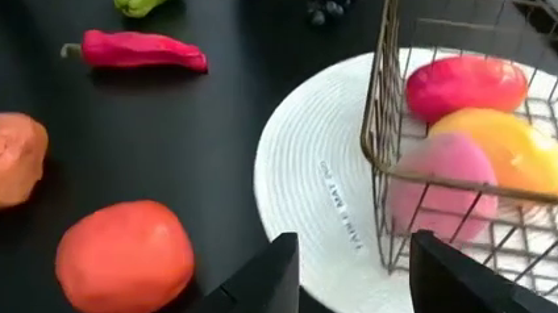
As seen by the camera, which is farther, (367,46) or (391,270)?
(367,46)

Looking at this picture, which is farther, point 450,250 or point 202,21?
point 202,21

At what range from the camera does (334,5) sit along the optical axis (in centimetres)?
52.8

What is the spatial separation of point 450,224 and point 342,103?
19.1cm

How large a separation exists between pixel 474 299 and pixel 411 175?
0.414ft

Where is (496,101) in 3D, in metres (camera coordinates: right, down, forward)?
(0.189, -0.048, 0.358)

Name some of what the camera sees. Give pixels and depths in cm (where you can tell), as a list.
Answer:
- red fruit [469, 84]: 36.2 cm
- yellow mango [523, 161]: 30.1 cm
- pink peach [446, 192]

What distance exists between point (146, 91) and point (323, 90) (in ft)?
0.58

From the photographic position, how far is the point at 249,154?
380 mm

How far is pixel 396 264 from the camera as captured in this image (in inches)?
11.52

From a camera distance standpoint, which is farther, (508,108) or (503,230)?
(508,108)

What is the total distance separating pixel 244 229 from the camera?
32.5 centimetres

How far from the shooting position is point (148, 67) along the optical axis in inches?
18.85

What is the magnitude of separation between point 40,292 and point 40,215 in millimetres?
70

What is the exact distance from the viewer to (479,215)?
256mm

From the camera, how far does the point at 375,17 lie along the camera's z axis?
0.55 meters

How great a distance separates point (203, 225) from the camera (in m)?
0.33

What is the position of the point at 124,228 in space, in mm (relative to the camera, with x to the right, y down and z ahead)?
(-87, 41, 251)
